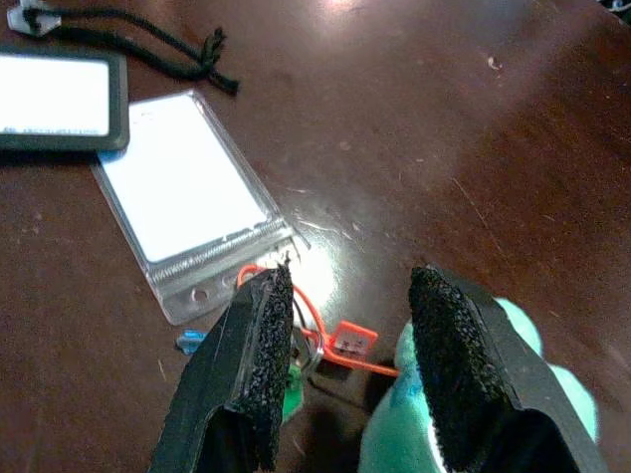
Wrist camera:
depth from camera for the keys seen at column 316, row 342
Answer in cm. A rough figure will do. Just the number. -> 15
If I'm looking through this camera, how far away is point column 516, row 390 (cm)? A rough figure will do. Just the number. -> 7
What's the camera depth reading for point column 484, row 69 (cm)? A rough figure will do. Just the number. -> 30
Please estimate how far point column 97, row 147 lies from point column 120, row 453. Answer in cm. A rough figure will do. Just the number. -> 11
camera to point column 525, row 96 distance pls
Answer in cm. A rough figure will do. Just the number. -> 29
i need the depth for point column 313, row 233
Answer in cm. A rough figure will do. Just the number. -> 18
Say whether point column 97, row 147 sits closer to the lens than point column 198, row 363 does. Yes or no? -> No
